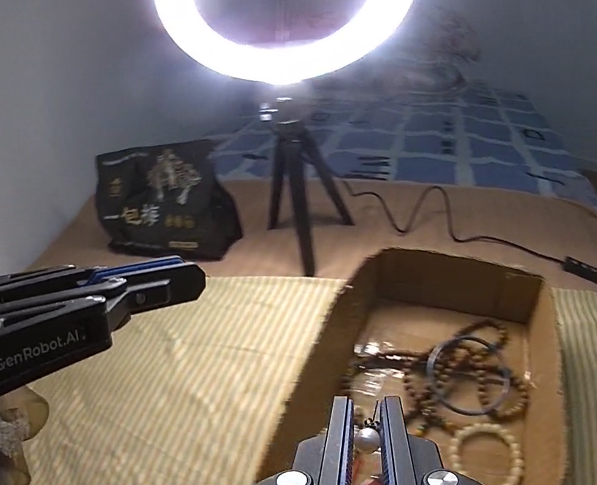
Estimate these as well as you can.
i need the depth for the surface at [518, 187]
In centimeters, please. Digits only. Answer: 56.3
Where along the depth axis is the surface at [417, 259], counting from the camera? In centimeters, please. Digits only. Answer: 32.8
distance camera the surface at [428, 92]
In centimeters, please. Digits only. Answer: 102.3
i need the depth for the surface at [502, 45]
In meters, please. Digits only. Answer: 1.202
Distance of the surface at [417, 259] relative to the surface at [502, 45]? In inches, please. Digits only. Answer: 54.1
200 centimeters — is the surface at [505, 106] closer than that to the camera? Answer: Yes
